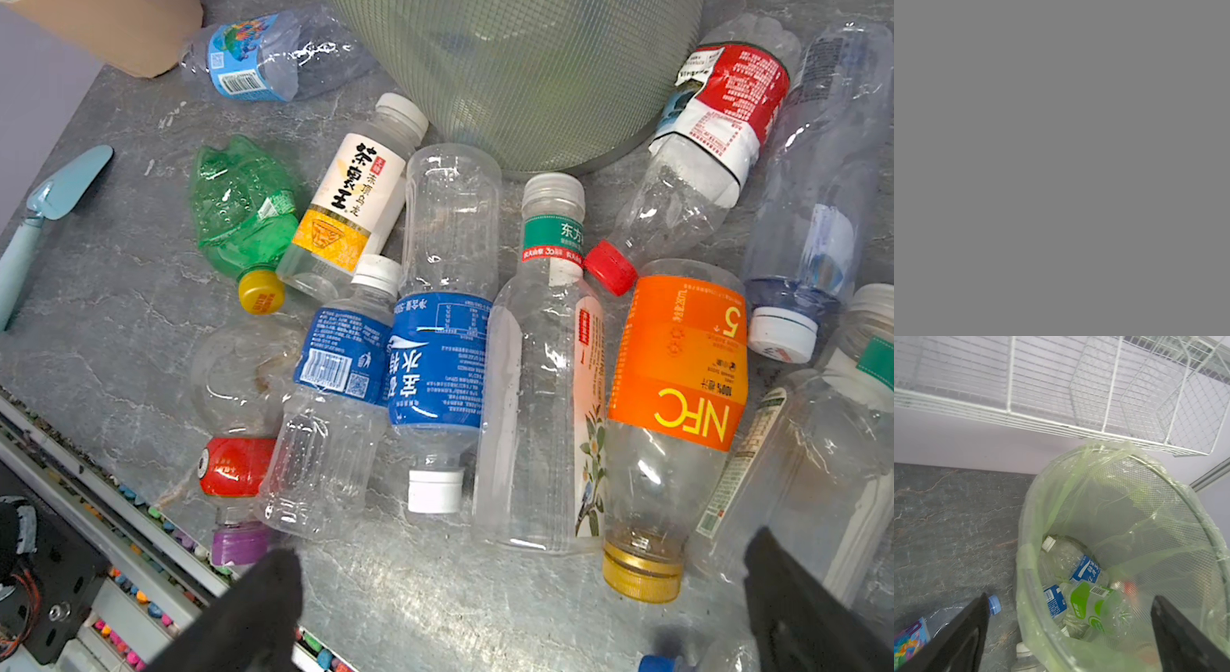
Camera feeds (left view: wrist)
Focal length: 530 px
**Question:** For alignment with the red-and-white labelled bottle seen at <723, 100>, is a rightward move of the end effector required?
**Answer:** yes

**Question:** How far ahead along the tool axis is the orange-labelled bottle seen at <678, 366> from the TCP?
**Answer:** The forward offset of the orange-labelled bottle seen at <678, 366> from the gripper's fingertips along the gripper's pointing direction is 6.1 in.

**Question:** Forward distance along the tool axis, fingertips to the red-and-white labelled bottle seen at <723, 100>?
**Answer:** Ignoring sideways offset, the red-and-white labelled bottle seen at <723, 100> is ahead of the fingertips along the tool axis by 9.7 in.

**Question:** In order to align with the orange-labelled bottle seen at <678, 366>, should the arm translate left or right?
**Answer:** Horizontally, the orange-labelled bottle seen at <678, 366> is offset from the gripper to the right.

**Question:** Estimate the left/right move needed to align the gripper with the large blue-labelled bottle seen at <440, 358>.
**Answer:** The TCP must translate sideways to align with the large blue-labelled bottle seen at <440, 358>, by 1.7 in to the left.

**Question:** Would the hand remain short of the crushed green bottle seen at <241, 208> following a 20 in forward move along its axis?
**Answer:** no

